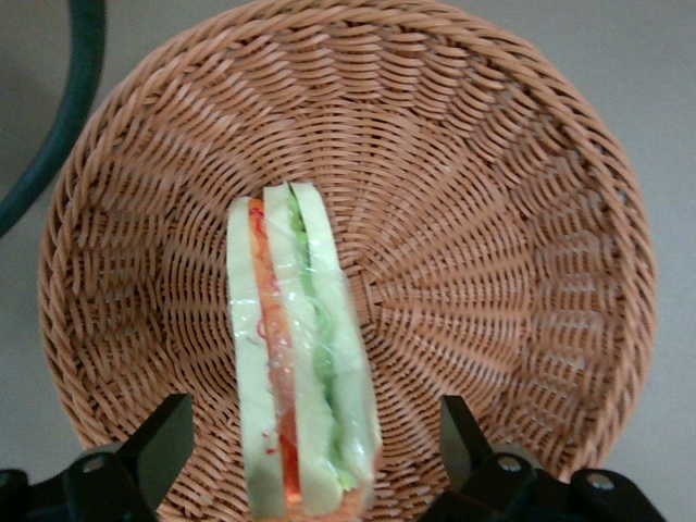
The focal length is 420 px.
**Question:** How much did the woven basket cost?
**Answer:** I can't tell the basket's price from the photo.

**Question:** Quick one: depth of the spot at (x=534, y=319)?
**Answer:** 240 mm

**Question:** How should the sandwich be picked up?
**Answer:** Grip it gently across its sides so the soft bread and filling don't get squashed.

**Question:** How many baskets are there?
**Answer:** Just one.

